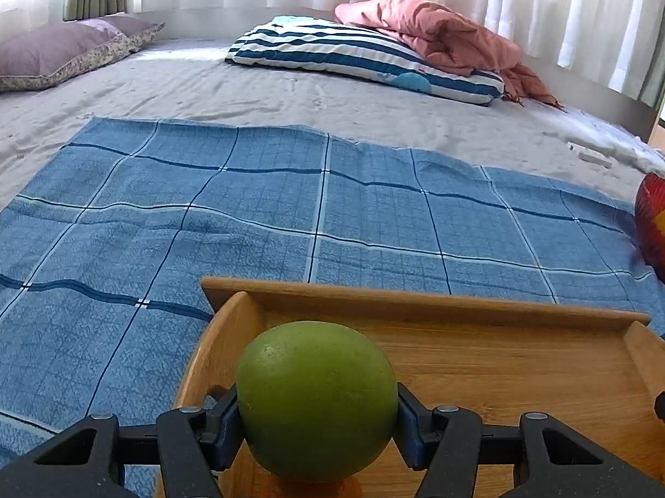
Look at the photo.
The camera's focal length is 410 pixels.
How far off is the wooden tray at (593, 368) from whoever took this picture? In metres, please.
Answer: Its depth is about 0.254 metres.
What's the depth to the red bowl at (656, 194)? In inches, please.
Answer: About 16.2 inches.
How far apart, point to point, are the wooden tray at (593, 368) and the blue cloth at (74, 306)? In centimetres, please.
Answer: It's about 38.0 centimetres.
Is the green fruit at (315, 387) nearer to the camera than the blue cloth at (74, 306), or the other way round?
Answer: The green fruit sits closer.
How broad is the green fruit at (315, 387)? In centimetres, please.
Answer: Around 4.9 centimetres, I'd say.
